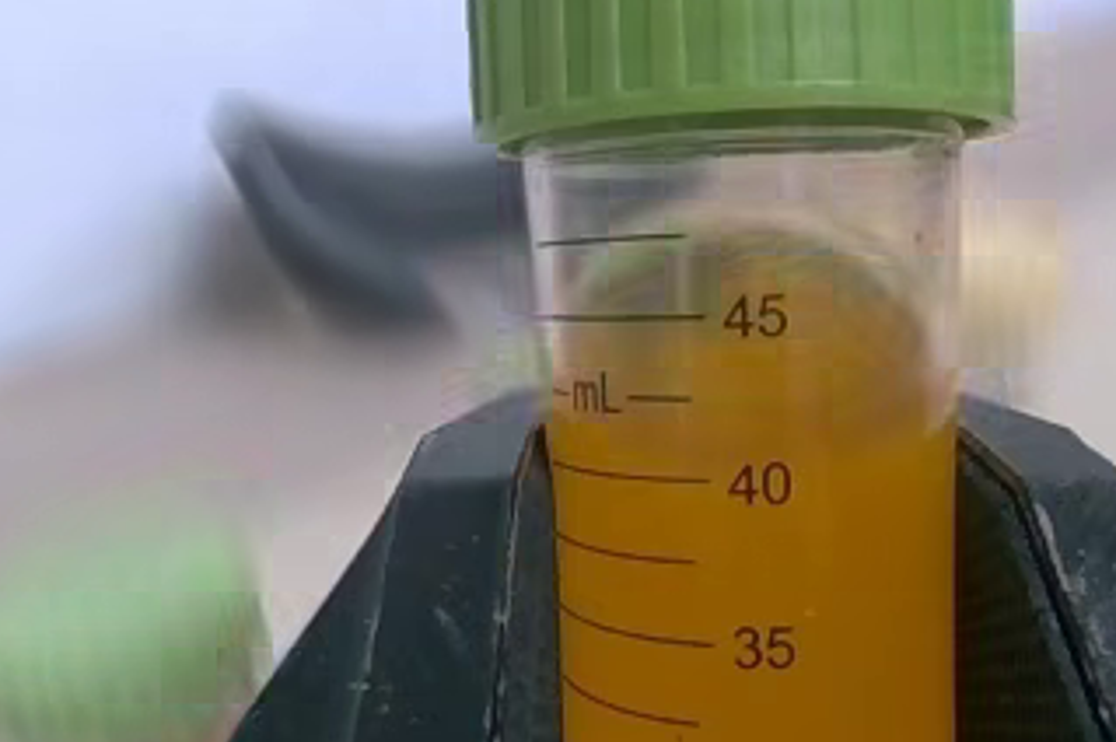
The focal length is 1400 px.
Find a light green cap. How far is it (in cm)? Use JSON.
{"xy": [683, 12], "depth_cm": 7.1}
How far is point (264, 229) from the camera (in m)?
0.530
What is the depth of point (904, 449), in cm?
8.0
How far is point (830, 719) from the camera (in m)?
0.079
